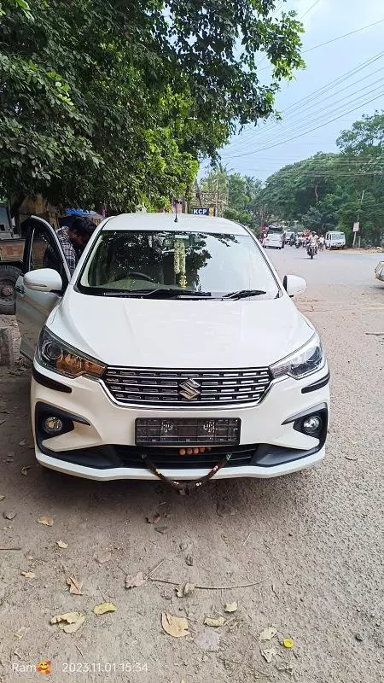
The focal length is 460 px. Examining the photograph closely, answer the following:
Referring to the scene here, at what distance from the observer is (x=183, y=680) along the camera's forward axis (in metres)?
1.74

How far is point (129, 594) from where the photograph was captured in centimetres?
214

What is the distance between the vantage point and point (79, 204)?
27.9ft

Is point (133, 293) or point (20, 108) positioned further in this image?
point (20, 108)

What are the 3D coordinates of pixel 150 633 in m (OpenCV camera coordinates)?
(-0.17, 1.23, 1.94)

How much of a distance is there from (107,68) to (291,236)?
51.5 m

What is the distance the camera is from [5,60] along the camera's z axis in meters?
4.00

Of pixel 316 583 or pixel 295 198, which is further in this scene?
pixel 295 198

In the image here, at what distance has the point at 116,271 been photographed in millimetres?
3576

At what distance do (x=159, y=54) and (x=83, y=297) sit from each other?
17.2 feet

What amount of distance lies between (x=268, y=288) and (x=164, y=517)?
1.78 m

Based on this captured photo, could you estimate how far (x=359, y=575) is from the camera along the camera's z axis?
7.53ft

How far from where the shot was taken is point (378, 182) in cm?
4716

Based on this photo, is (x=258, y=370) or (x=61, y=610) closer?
(x=61, y=610)

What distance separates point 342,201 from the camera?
56.1 metres

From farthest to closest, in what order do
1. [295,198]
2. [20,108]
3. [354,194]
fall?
[295,198] > [354,194] > [20,108]

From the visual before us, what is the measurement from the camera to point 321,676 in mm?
1779

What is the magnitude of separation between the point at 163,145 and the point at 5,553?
9886mm

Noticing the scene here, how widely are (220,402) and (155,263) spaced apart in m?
1.64

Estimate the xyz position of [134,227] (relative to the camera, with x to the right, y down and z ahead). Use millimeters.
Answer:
(-488, -964, 3906)

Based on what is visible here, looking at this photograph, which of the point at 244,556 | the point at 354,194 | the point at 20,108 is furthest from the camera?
the point at 354,194

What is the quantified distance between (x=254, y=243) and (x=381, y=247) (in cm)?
4687

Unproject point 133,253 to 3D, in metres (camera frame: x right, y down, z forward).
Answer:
(-0.47, -0.71, 3.74)
